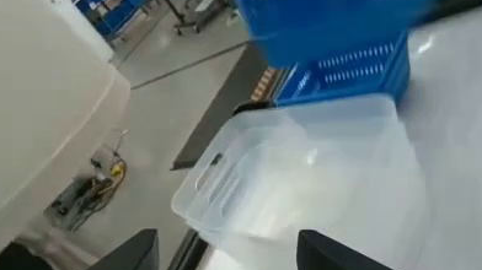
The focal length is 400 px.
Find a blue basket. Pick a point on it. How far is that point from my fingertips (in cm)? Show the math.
Where the fingertips would meet: at (229, 246), depth ~ 11.0 cm
Blue basket: at (365, 70), depth ~ 55.9 cm
Forward = object depth - fingertip depth = 55.9 - 11.0 = 44.9 cm
Right of the fingertips ~ 23.4 cm
Down from the fingertips ~ -16.9 cm
Straight-line distance = sqrt(forward**2 + right**2 + down**2) = sqrt(44.9**2 + 23.4**2 + (-16.9)**2) = 53.4 cm
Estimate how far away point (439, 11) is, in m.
0.55
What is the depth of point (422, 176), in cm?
40.1
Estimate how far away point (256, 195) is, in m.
0.53
